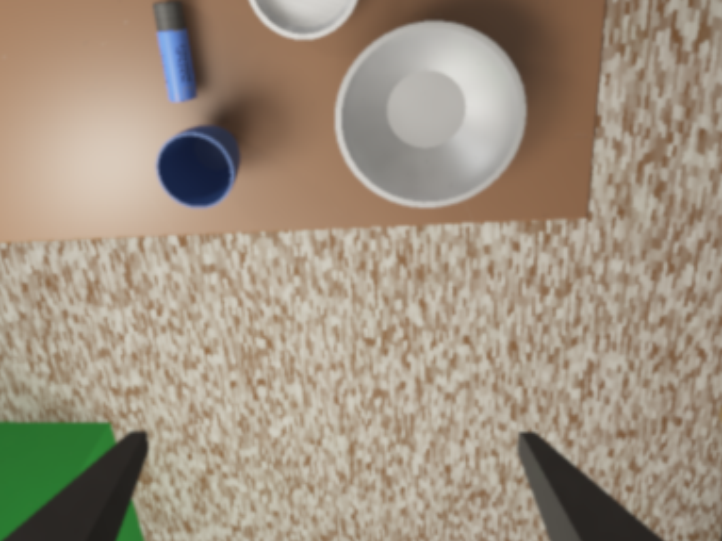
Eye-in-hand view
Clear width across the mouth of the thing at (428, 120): 12.3 centimeters
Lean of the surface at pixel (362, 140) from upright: 46°
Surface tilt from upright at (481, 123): 52°
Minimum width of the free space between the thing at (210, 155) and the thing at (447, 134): 7.5 centimeters
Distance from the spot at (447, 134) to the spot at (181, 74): 20.3 centimeters
